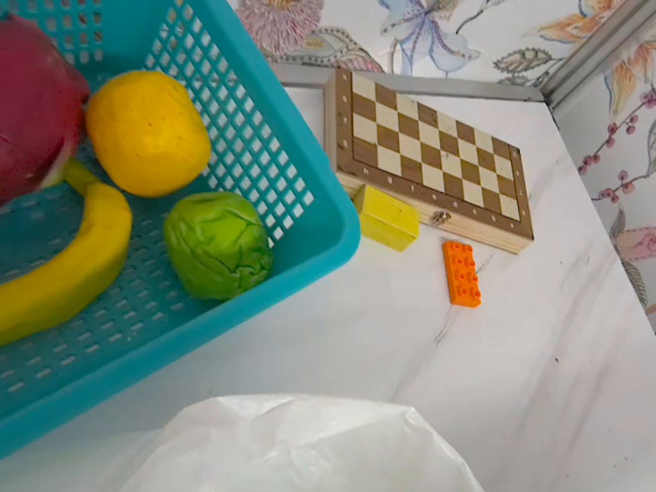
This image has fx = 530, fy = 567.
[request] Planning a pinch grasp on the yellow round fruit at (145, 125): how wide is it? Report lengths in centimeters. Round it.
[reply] about 7 centimeters
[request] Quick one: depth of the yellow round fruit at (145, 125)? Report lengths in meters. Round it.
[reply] about 0.34 meters
